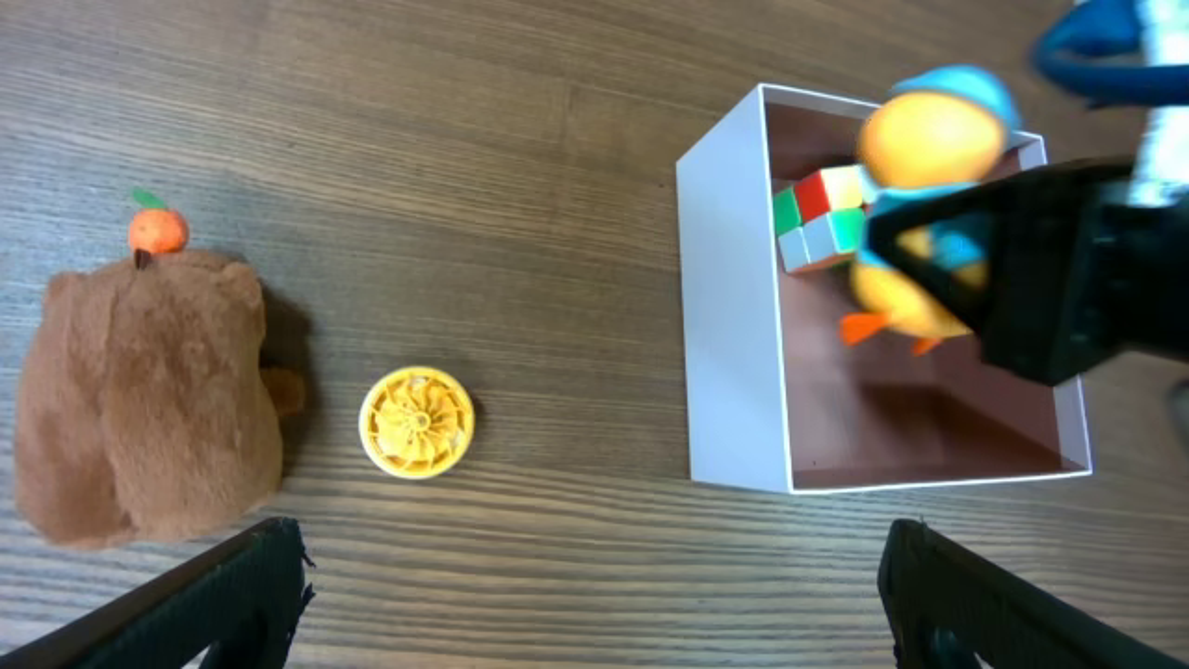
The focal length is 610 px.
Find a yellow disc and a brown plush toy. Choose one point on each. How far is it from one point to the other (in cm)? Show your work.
Yellow disc: at (418, 409), depth ≈ 27.4 cm
Brown plush toy: at (151, 400), depth ≈ 19.5 cm
Difference across the image ≈ 6.6 cm
Depth difference = 27.4 − 19.5 = 7.9 cm
Total distance = √(difference across the image² + depth difference²) = √(6.6² + 7.9²) = 10.3 cm
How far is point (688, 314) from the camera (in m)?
0.345
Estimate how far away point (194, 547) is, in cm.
26.1
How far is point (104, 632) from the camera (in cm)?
6.0
